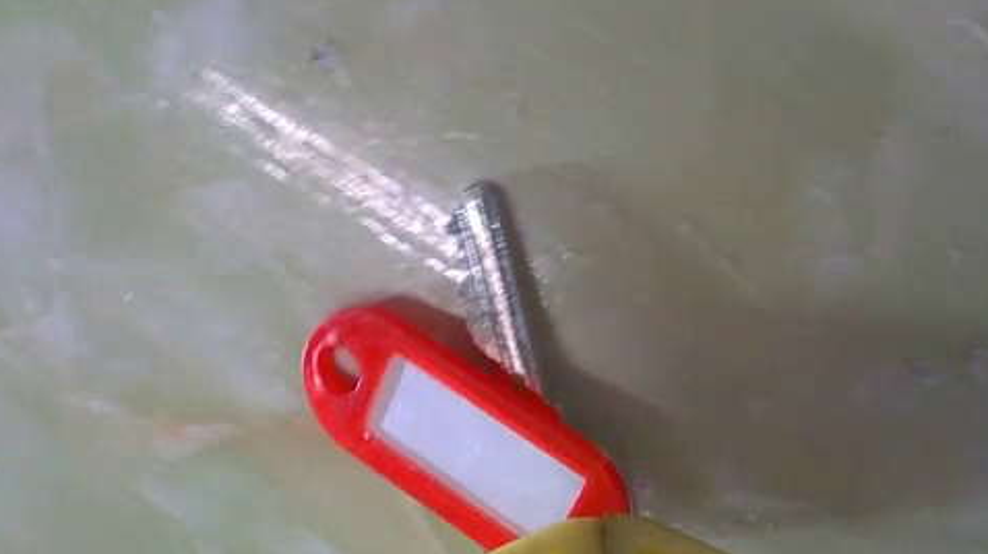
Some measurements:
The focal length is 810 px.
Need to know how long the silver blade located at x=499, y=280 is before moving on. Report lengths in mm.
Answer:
26 millimetres
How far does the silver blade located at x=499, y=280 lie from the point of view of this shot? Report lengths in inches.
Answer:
4.1 inches
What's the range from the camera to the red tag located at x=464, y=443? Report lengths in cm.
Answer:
10.5 centimetres
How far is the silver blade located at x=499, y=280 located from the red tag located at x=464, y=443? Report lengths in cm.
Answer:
2.2 centimetres
